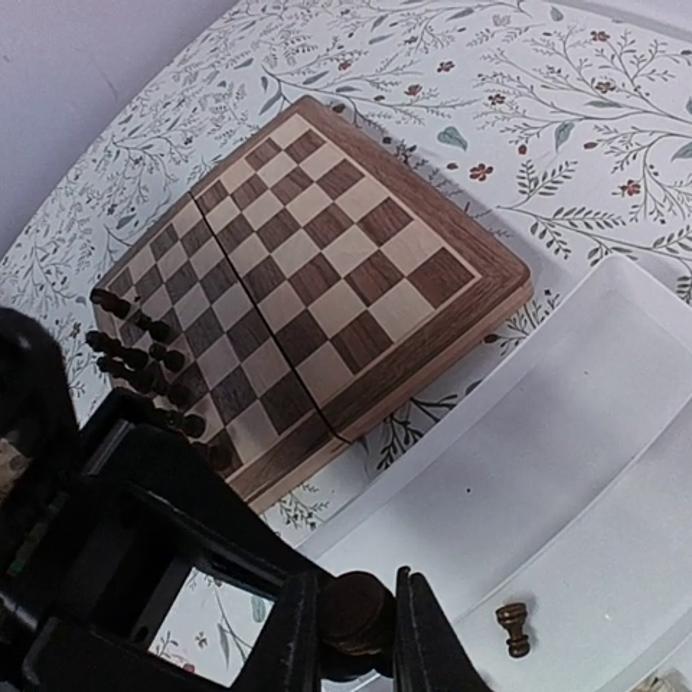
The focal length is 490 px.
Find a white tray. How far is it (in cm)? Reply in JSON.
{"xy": [617, 475], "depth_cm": 21.9}
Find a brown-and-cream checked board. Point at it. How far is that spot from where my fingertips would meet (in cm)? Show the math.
Where the fingertips would meet: at (356, 594), depth ≈ 9.3 cm
Brown-and-cream checked board: at (320, 281), depth ≈ 31.7 cm
Ahead = object depth − fingertip depth = 31.7 − 9.3 = 22.4 cm
Right of the fingertips ≈ -2.0 cm
Down from the fingertips ≈ -9.2 cm
Total distance = √(ahead² + right² + down²) = √(22.4² + (-2.0)² + (-9.2)²) = 24.3 cm
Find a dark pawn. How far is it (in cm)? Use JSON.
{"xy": [172, 359], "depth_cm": 33.9}
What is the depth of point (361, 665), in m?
0.081
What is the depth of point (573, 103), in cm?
32.1
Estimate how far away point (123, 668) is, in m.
0.090
